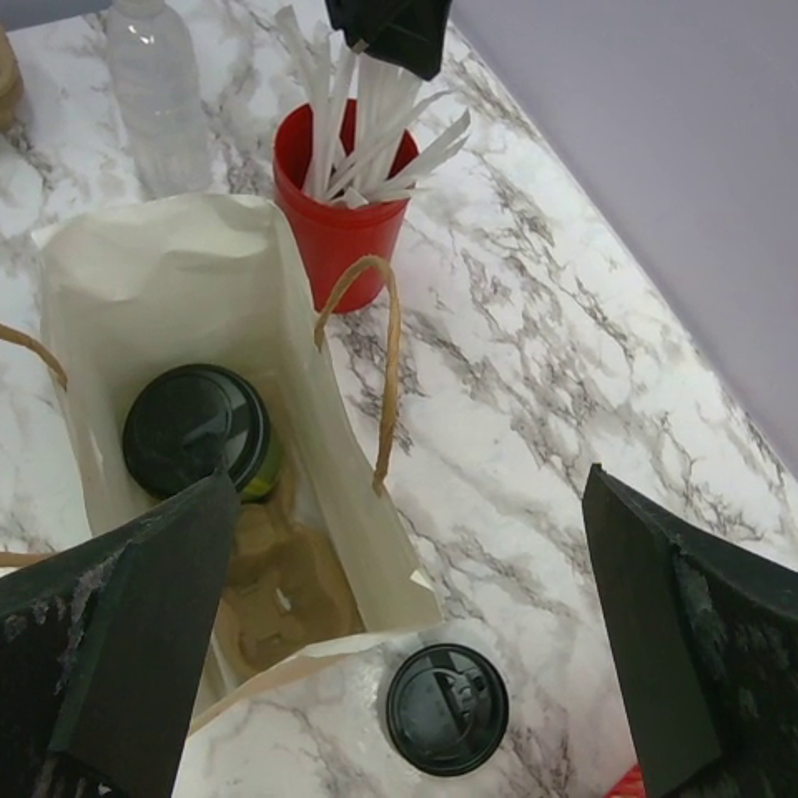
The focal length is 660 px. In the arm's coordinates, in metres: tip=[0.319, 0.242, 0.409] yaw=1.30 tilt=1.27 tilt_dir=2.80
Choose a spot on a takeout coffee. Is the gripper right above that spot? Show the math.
Takeout coffee: pixel (200, 429)
Where the gripper would land: (310, 613)
Gap right in the image ≈ -0.080 m
Gap up in the image ≈ 0.097 m
Image right, in the arm's axes = (cos(yaw), sin(yaw)) = (cos(1.30), sin(1.30)) = (0.267, 0.964)
Image up, in the arm's axes = (-sin(yaw), cos(yaw)) = (-0.964, 0.267)
Move = gap right × image right + gap up × image up = -0.080 × (0.267, 0.964) + 0.097 × (-0.964, 0.267) = (-0.115, -0.051) m
Goal = tip + move = (0.319, 0.242) + (-0.115, -0.051) = (0.204, 0.191) m
Length of the move = √((-0.115)² + (-0.051)²) = 0.126 m
Lined up (within 0.02 m)? 0.126 ≥ 0.02, so no
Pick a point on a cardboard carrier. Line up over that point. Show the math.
Cardboard carrier: pixel (278, 586)
Where the gripper would land: (310, 613)
Gap right in the image ≈ -0.025 m
Gap up in the image ≈ 0.019 m
Image right, in the arm's axes = (cos(yaw), sin(yaw)) = (cos(1.30), sin(1.30)) = (0.267, 0.964)
Image up, in the arm's axes = (-sin(yaw), cos(yaw)) = (-0.964, 0.267)
Move = gap right × image right + gap up × image up = -0.025 × (0.267, 0.964) + 0.019 × (-0.964, 0.267) = (-0.025, -0.019) m
Goal = tip + move = (0.319, 0.242) + (-0.025, -0.019) = (0.294, 0.223) m
Length of the move = √((-0.025)² + (-0.019)²) = 0.031 m
Lined up before moving (within 0.02 m)? 0.031 ≥ 0.02, so no
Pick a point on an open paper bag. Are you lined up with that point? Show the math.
Open paper bag: pixel (150, 283)
Where the gripper would land: (310, 613)
Gap right in the image ≈ -0.102 m
Gap up in the image ≈ 0.145 m
Image right, in the arm's axes = (cos(yaw), sin(yaw)) = (cos(1.30), sin(1.30)) = (0.267, 0.964)
Image up, in the arm's axes = (-sin(yaw), cos(yaw)) = (-0.964, 0.267)
Move = gap right × image right + gap up × image up = -0.102 × (0.267, 0.964) + 0.145 × (-0.964, 0.267) = (-0.167, -0.060) m
Goal = tip + move = (0.319, 0.242) + (-0.167, -0.060) = (0.152, 0.182) m
Length of the move = √((-0.167)² + (-0.060)²) = 0.177 m
Lined up (within 0.02 m)? 0.177 ≥ 0.02, so no
